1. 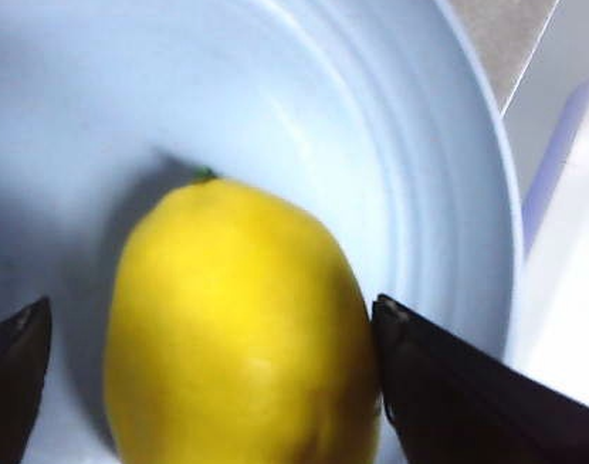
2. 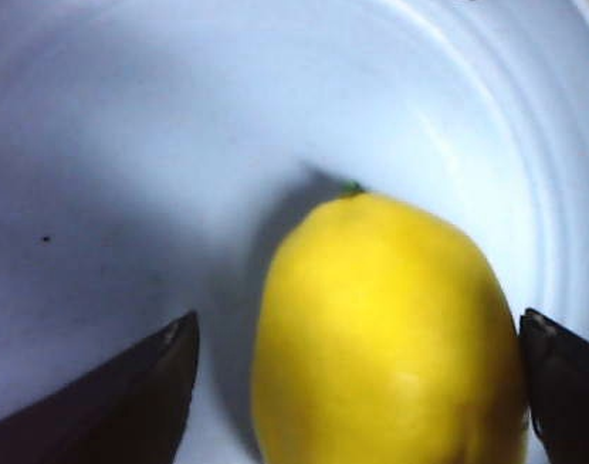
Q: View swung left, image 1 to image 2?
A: yes
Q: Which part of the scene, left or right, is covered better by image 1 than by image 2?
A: right
